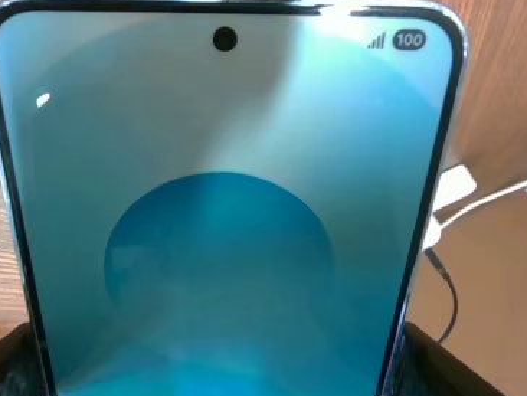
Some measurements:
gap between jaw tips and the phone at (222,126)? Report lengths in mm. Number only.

49

